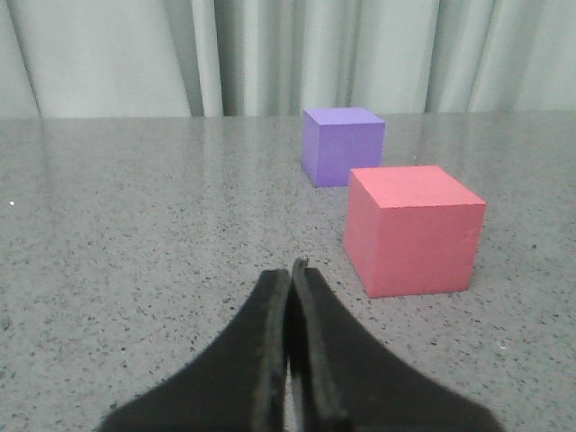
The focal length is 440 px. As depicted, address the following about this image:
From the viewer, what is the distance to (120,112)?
60.4 centimetres

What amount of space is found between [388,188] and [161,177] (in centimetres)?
23.7

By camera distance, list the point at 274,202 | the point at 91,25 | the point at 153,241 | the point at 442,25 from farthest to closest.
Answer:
1. the point at 442,25
2. the point at 91,25
3. the point at 274,202
4. the point at 153,241

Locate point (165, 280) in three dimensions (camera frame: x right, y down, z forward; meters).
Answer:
(-0.074, 0.050, 0.264)

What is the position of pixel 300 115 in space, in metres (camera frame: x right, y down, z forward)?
(0.017, -0.117, 0.643)

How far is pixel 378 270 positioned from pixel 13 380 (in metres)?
0.182

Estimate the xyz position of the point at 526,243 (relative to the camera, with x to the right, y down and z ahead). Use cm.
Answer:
(16.7, 3.3, 31.3)

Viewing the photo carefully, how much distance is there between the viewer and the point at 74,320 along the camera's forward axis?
9.08 inches

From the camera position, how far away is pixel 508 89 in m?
0.683

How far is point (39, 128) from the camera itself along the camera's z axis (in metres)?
0.551

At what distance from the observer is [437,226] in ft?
0.786

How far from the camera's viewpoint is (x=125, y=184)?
15.55 inches

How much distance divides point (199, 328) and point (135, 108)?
0.451 metres

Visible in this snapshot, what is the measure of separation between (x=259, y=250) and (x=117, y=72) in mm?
402

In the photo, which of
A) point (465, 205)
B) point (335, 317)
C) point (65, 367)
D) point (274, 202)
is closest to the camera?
point (335, 317)

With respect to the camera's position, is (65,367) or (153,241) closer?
(65,367)

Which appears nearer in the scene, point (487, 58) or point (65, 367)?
point (65, 367)

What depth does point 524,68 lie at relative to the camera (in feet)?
2.212

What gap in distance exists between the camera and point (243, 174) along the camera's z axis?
426 mm

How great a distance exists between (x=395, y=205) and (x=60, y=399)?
0.178m

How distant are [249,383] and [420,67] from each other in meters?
0.642

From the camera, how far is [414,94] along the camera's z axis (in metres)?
0.655

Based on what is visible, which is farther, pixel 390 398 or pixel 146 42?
pixel 146 42
